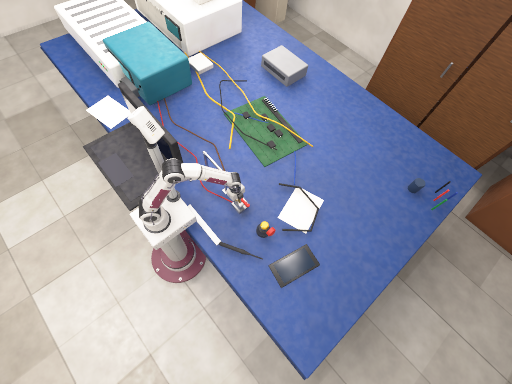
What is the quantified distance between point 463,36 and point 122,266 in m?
3.499

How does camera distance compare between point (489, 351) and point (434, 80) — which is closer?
point (489, 351)

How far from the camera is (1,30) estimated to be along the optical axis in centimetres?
364.7

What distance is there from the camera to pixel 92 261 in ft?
7.969

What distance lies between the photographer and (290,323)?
5.312 ft

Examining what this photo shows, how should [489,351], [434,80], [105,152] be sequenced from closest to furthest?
1. [105,152]
2. [489,351]
3. [434,80]

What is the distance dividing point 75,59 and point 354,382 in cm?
361.2

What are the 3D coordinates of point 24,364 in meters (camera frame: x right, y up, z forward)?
(-1.711, -1.275, 2.053)

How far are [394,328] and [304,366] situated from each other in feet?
4.043

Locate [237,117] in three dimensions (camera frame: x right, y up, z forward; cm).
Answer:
(-15.4, 62.1, 231.5)

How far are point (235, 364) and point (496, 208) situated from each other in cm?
270.1

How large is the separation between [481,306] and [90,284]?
341.5 cm

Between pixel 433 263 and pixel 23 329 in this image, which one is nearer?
pixel 23 329

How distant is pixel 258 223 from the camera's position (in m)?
1.898

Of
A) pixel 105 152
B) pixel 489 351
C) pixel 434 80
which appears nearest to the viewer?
pixel 105 152

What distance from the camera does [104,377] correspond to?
204.9 cm

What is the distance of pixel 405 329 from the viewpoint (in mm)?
2343

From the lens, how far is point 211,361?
2141mm

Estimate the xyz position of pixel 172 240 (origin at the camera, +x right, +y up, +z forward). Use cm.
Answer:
(-58.3, -33.9, 194.0)

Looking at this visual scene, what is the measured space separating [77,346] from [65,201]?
1.306 metres

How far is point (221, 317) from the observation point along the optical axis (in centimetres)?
229.0

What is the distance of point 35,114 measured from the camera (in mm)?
3135

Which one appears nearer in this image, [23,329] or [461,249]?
[23,329]
